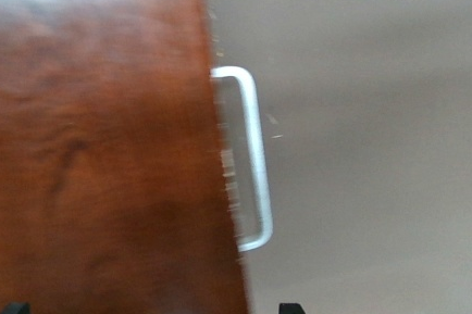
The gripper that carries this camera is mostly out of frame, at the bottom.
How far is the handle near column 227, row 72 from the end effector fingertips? 36.6 centimetres.
